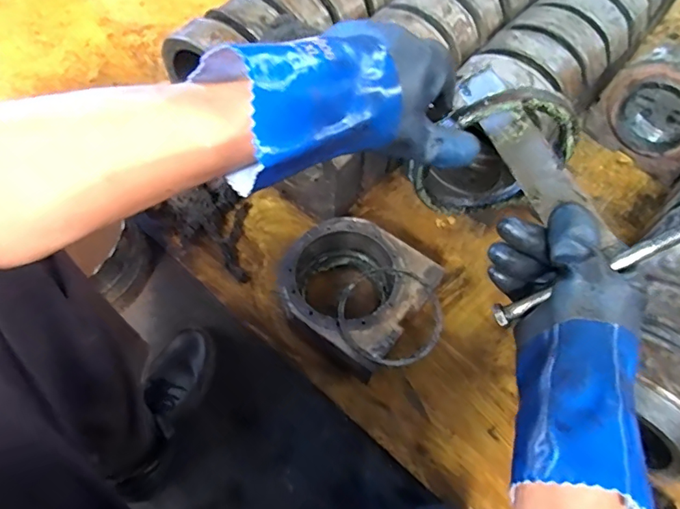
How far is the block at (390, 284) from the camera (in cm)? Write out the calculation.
Edge pixels: (278, 270), (414, 358)
Real size ~ 28.9 cm
Size in pixels = sqrt((414 - 278)**2 + (358 - 270)**2) = 162 px
Focal length ~ 490 px
Distance from the camera = focal length * real size / size in pixels = 490 * 28.9 / 162 = 87.4 cm
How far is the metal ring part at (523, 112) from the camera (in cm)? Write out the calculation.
Edge pixels: (412, 185), (579, 116)
Real size ~ 17.5 cm
Size in pixels = sqrt((579 - 412)**2 + (185 - 116)**2) = 181 px
Distance from the camera = focal length * real size / size in pixels = 490 * 17.5 / 181 = 47.4 cm
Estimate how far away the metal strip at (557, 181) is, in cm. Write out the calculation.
Edge pixels: (502, 113), (610, 258)
Real size ~ 14.4 cm
Size in pixels = sqrt((610 - 502)**2 + (258 - 113)**2) = 181 px
Distance from the camera = focal length * real size / size in pixels = 490 * 14.4 / 181 = 39.0 cm
